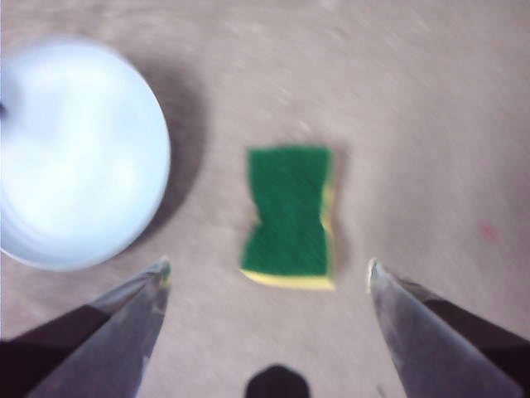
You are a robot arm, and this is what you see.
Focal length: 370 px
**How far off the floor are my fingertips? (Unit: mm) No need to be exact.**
158

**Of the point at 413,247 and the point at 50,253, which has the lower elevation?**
point at 413,247

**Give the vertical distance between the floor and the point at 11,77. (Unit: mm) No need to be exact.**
41

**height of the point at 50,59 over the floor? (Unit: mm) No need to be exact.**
37

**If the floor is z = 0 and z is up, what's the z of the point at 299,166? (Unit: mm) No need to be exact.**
32

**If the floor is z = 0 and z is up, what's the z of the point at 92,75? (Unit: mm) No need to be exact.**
19

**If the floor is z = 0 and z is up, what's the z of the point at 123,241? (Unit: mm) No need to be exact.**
20

